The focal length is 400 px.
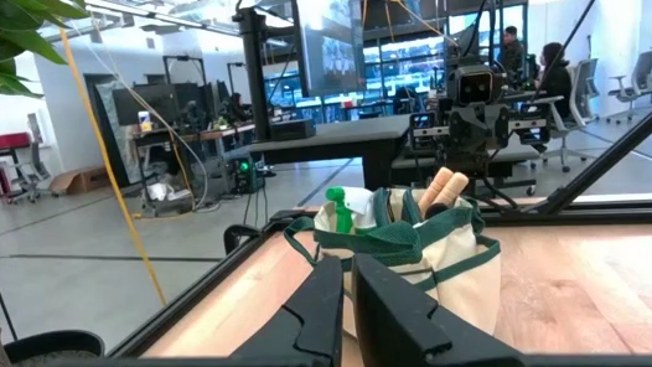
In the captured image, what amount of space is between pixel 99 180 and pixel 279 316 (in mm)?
6497

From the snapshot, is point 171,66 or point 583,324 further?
point 171,66

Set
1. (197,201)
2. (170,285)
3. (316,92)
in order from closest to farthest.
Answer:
1. (316,92)
2. (170,285)
3. (197,201)

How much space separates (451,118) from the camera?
0.57 metres

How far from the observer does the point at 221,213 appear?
13.655ft

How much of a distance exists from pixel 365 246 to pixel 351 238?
1.2 cm

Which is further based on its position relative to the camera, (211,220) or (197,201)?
(197,201)

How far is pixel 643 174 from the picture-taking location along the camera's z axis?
3409 millimetres

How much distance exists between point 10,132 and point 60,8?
6.25 meters

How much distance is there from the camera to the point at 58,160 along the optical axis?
17.387 feet

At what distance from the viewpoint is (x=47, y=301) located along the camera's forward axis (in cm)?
246.3

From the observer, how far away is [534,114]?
23.05 inches

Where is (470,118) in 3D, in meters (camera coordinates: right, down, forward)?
(0.193, -0.087, 0.552)

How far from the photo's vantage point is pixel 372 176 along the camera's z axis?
3.645 feet

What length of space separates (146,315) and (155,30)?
4.23 m

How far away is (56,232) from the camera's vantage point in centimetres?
408.2

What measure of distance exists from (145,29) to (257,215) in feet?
10.23

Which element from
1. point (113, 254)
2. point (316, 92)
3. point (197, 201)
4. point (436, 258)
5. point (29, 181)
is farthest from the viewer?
point (29, 181)

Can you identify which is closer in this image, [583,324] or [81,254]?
[583,324]

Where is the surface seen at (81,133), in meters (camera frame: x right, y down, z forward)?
(-3.470, -0.712, 5.504)

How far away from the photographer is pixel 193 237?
351.5 centimetres

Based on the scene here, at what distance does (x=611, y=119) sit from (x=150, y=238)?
5646mm

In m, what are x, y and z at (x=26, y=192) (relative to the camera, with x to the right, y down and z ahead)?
(-4.082, 0.124, 5.211)
